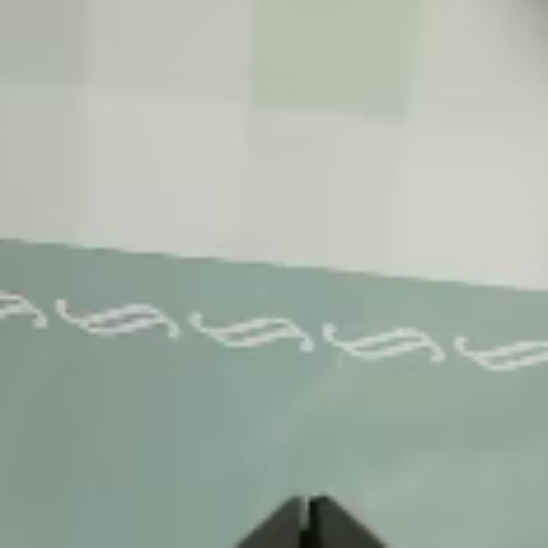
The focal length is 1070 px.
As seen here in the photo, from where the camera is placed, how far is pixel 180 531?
32.5 centimetres

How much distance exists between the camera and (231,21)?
279 millimetres

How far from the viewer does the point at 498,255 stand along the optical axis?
0.299m

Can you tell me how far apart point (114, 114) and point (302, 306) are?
7.4cm

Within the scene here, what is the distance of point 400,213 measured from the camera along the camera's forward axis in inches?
11.64

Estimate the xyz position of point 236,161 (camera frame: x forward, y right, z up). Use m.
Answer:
(0.291, -0.010, 0.030)

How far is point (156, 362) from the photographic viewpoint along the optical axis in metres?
0.310

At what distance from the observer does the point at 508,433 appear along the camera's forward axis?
12.47 inches

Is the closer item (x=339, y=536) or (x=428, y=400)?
(x=339, y=536)

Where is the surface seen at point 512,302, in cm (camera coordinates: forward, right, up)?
(30.4, 6.8, -0.8)

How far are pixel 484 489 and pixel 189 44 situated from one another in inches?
6.17

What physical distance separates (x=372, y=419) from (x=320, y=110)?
9.2 cm

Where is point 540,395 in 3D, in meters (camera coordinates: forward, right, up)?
(0.313, 0.079, -0.036)

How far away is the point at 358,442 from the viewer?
0.317m

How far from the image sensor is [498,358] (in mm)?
309

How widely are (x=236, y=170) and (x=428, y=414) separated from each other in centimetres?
9.2

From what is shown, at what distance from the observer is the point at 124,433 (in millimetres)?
315

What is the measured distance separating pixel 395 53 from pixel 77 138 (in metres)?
0.087

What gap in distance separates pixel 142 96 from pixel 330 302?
0.077 m

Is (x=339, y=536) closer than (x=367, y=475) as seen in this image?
Yes
